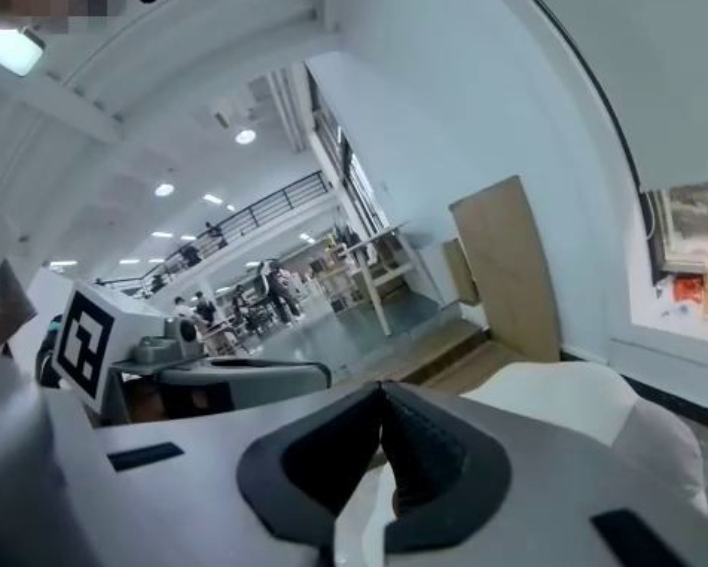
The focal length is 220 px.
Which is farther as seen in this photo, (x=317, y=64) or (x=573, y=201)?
(x=317, y=64)

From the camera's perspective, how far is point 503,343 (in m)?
1.26

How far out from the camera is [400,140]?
4.684ft

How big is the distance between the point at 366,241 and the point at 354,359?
0.88 meters

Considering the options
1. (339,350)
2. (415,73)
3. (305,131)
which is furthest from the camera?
(305,131)

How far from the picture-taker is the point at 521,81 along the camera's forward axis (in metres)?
0.45

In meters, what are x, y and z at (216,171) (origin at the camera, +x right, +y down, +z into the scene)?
(-3.592, -2.767, 4.999)

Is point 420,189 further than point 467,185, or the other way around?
point 420,189

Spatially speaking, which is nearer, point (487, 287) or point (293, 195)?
point (487, 287)

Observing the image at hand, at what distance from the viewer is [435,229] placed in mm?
1643

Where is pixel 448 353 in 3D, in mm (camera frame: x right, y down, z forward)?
(586, 450, 1307)

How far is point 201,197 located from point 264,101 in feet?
9.35

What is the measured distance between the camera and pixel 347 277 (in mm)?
3109

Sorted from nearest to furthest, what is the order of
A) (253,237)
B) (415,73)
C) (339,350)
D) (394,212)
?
(415,73) < (339,350) < (394,212) < (253,237)

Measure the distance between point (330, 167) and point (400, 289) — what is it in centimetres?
395.7

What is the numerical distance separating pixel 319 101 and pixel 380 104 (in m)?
3.81

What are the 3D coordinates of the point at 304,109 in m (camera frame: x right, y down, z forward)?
(-1.242, -3.895, 4.264)

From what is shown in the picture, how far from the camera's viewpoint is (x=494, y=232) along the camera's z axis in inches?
38.90

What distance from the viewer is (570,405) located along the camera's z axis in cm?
39.0

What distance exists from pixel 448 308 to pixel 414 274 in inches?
24.01

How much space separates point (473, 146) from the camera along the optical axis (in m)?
0.84

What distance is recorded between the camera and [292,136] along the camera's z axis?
4953 millimetres

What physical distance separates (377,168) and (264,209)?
14.806ft
